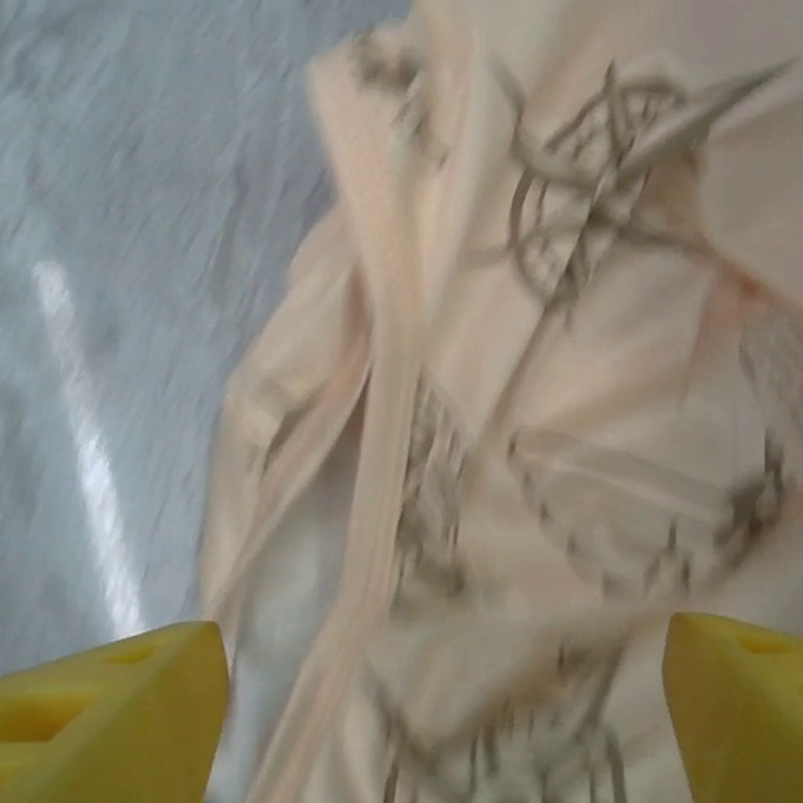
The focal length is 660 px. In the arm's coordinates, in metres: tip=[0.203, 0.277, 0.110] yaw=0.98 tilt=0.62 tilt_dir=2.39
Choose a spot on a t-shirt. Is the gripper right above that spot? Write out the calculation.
T-shirt: pixel (604, 419)
Going straight down, the gripper lands at: (410, 586)
Offset right in the image ≈ 0.054 m
Offset up in the image ≈ 0.045 m
Image right, in the arm's axes = (cos(yaw), sin(yaw)) = (cos(0.98), sin(0.98)) = (0.557, 0.830)
Image up, in the arm's axes = (-sin(yaw), cos(yaw)) = (-0.830, 0.557)
Move = offset right × image right + offset up × image up = 0.054 × (0.557, 0.830) + 0.045 × (-0.830, 0.557) = (-0.007, 0.070) m
Goal = tip + move = (0.203, 0.277) + (-0.007, 0.070) = (0.196, 0.347) m
Distance to move = √((-0.007)² + 0.070²) = 0.070 m
Lined up (within 0.02 m)? 0.070 ≥ 0.02, so no
